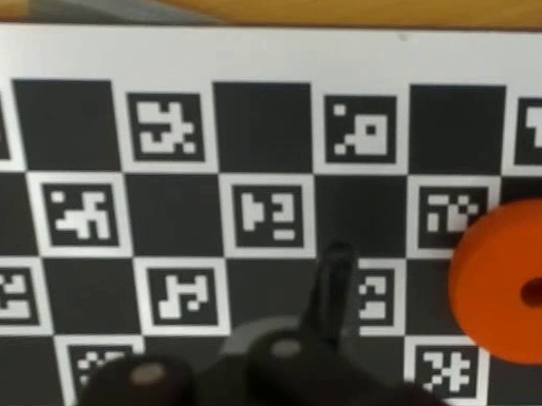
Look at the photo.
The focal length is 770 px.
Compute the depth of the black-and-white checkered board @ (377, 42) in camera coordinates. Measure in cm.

15.3

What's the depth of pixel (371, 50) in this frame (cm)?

15.4

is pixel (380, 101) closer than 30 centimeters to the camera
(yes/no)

yes

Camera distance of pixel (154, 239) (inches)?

7.0

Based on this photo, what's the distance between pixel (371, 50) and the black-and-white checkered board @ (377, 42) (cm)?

0.2

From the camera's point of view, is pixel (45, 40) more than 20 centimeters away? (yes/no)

no

